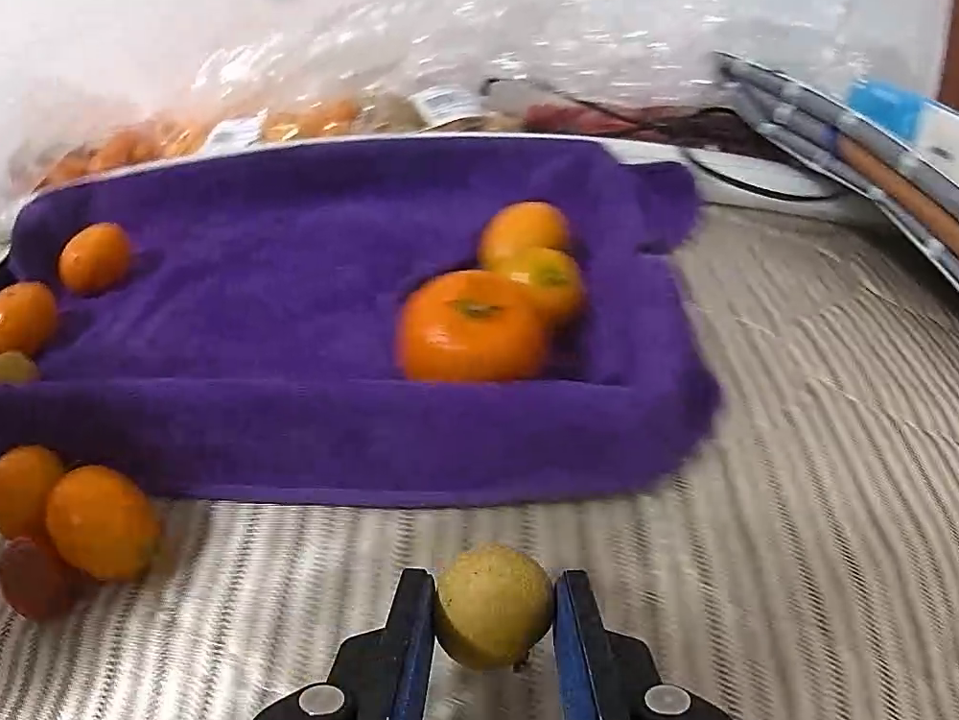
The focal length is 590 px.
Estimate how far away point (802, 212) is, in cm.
30.5
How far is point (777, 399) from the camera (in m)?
0.198
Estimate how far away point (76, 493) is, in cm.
13.5
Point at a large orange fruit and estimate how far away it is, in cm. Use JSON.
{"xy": [471, 338], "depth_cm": 15.8}
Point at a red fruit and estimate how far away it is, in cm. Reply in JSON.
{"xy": [37, 578], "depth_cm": 12.7}
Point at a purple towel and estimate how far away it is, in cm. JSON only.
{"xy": [292, 302], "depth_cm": 23.5}
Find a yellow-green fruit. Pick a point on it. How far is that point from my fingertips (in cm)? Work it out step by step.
Where the fingertips would meet: pixel (498, 600), depth ≈ 12.9 cm
Yellow-green fruit: pixel (489, 635), depth ≈ 10.8 cm
Forward = object depth - fingertip depth = 10.8 - 12.9 = -2.1 cm
Right of the fingertips ≈ -0.2 cm
Down from the fingertips ≈ 0.1 cm
Straight-line distance = √(forward² + right² + down²) = √((-2.1)² + (-0.2)² + 0.1²) = 2.1 cm
